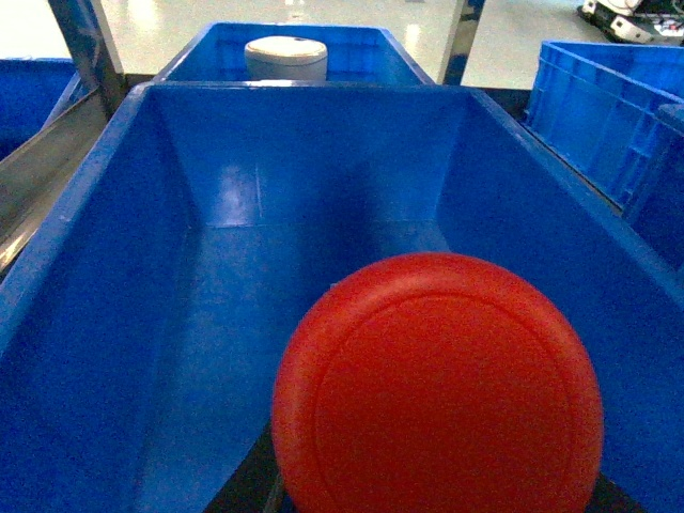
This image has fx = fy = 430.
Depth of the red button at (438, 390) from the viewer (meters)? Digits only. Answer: 0.060
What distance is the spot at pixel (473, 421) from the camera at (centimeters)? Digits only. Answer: 6.1
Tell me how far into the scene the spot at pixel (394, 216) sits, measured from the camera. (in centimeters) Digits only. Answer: 55.3
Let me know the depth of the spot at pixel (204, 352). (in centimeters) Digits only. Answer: 39.0
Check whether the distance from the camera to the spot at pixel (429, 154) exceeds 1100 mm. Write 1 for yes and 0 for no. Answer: 0
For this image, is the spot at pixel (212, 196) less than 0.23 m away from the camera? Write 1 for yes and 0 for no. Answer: 0
